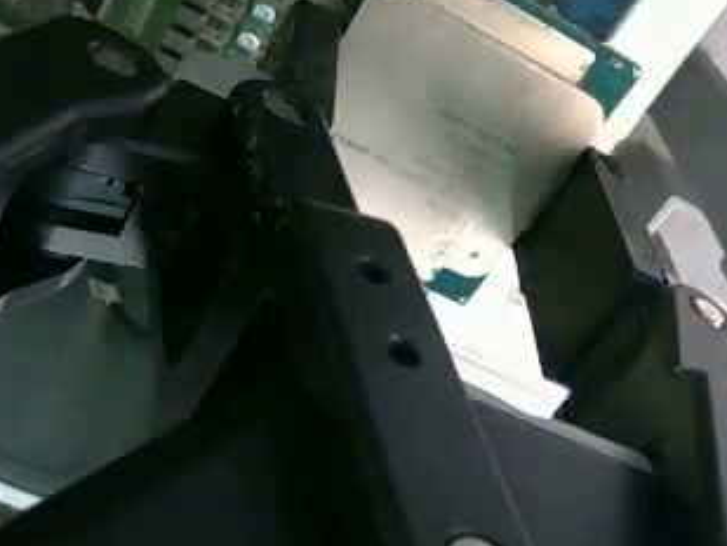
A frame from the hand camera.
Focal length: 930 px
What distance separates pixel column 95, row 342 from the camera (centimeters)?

33.3 centimeters

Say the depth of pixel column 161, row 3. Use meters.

0.336 meters

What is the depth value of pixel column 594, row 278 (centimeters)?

13.2 centimeters

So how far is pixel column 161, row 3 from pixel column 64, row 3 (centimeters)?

3.5 centimeters

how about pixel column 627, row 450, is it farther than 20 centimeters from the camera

no

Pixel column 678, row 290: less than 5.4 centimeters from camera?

no

